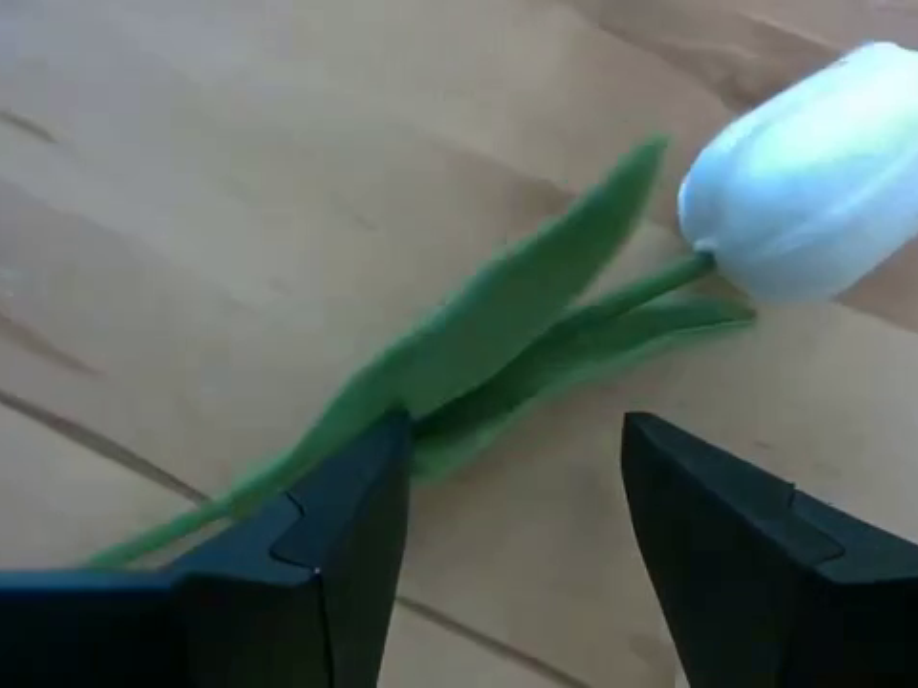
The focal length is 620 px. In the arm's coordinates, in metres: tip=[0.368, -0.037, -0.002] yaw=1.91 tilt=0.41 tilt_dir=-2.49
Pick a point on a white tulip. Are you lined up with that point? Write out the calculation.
White tulip: pixel (827, 178)
Where the gripper would land: (535, 434)
Gap right in the image ≈ 0.043 m
Gap up in the image ≈ 0.041 m
Image right, in the arm's axes = (cos(yaw), sin(yaw)) = (cos(1.91), sin(1.91)) = (-0.333, 0.943)
Image up, in the arm's axes = (-sin(yaw), cos(yaw)) = (-0.943, -0.333)
Move = gap right × image right + gap up × image up = 0.043 × (-0.333, 0.943) + 0.041 × (-0.943, -0.333) = (-0.053, 0.027) m
New position = tip + move = (0.368, -0.037) + (-0.053, 0.027) = (0.315, -0.010) m
Distance to move = √((-0.053)² + 0.027²) = 0.059 m
Lined up (within 0.02 m)? 0.059 ≥ 0.02, so no
